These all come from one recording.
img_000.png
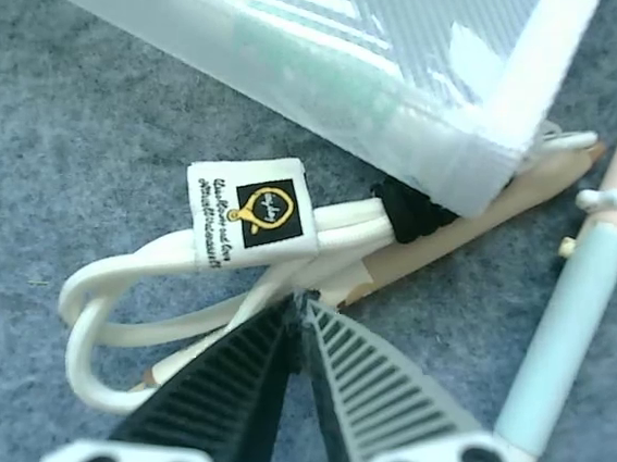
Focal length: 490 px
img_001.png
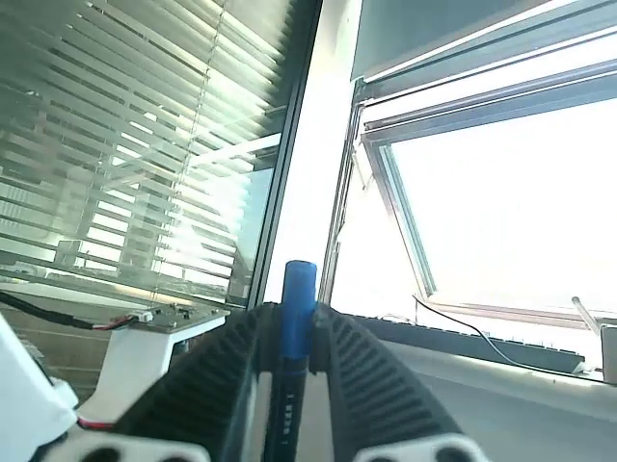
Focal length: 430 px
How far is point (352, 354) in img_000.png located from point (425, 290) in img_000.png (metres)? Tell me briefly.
They're about 0.039 m apart.

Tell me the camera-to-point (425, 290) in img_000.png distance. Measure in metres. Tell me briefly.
About 0.132 m from the camera.

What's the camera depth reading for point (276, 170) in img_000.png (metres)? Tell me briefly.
About 0.118 m.

